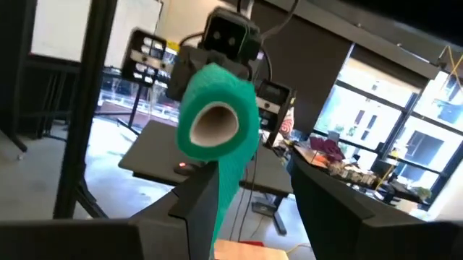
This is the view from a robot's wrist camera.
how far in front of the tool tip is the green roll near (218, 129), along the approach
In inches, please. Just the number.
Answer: 0.3
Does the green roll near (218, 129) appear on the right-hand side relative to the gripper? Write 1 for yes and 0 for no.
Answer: 0
